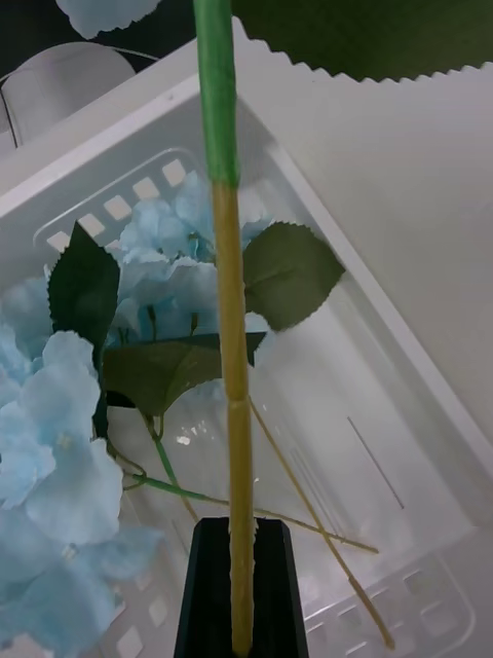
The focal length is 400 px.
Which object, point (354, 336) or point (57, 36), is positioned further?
point (57, 36)

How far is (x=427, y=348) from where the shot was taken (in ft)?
1.05

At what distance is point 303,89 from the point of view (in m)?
0.38

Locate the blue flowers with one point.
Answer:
[62, 452]

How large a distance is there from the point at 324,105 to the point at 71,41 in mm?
1403

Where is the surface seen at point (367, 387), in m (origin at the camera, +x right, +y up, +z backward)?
(0.097, -0.045, -0.317)

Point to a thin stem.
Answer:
(234, 411)

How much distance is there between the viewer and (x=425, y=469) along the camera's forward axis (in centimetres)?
29.8

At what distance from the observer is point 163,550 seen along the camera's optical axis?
314 mm

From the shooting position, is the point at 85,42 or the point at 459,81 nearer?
the point at 459,81

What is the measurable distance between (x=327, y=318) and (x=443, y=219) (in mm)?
130

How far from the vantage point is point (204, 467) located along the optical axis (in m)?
0.32

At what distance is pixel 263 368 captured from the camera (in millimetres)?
333

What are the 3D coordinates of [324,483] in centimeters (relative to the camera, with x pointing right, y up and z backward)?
(6.1, -11.8, -30.7)

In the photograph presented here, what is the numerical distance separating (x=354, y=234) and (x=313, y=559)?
0.26 m

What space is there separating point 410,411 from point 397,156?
221mm

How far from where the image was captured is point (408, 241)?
1.111 feet

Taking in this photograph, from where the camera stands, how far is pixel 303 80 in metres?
0.39

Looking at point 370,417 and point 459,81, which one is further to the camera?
point 459,81
